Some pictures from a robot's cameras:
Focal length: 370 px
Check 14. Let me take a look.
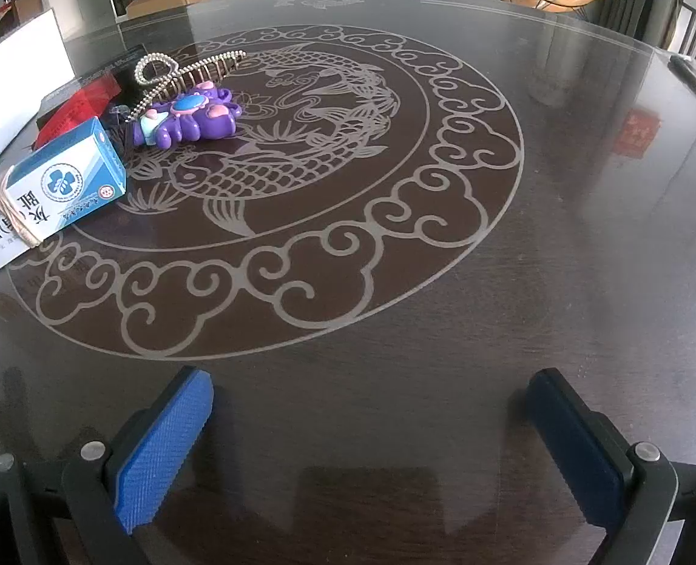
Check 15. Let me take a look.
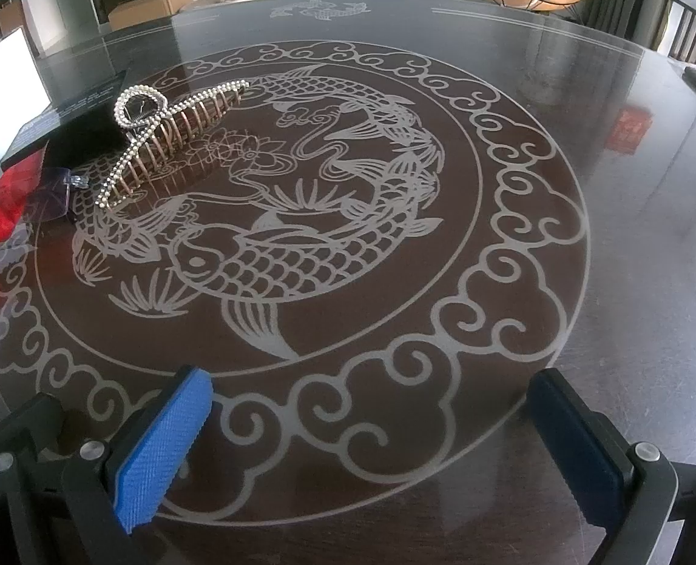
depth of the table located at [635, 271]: 0.137m
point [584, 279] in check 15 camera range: 0.137m
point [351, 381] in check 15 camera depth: 0.121m
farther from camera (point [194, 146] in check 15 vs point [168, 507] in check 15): point [194, 146] in check 15
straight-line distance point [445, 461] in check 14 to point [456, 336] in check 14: 0.044m
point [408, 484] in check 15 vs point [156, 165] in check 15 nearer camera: point [408, 484] in check 15
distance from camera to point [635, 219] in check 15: 0.154m
